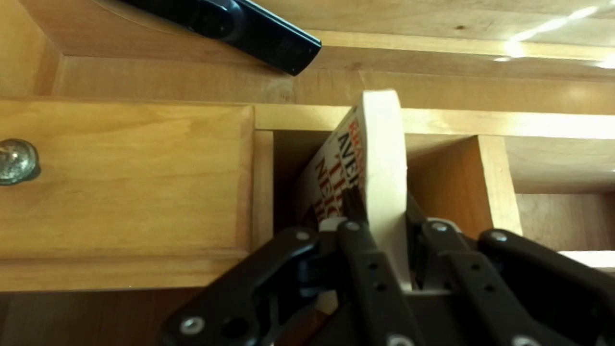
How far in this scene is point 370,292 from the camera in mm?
86

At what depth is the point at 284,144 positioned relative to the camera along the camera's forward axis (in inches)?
8.97

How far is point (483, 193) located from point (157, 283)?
0.191m

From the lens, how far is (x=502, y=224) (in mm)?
207

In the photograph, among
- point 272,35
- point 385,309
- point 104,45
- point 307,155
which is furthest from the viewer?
point 104,45

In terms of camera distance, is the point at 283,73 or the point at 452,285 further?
the point at 283,73

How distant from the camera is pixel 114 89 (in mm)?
357

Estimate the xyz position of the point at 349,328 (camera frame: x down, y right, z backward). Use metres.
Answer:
(0.036, 0.009, -0.083)

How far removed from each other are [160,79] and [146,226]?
0.247 meters

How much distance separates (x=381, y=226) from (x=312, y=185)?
0.311 feet

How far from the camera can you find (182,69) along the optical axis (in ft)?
1.216

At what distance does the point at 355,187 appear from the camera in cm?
16.2

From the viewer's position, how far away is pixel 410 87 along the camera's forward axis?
0.399 metres

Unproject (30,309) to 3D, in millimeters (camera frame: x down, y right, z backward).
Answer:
(110, -227, -288)

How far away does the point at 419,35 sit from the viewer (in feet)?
1.220

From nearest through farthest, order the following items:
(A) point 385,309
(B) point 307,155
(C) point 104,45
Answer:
(A) point 385,309, (B) point 307,155, (C) point 104,45

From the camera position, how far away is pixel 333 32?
361 millimetres

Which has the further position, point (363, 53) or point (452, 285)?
point (363, 53)

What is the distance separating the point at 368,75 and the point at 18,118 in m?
0.316

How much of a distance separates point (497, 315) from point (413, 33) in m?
0.349

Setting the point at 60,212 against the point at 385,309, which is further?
the point at 60,212

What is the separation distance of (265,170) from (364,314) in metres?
0.133

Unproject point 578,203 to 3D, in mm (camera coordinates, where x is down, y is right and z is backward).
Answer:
(31, 286, -376)
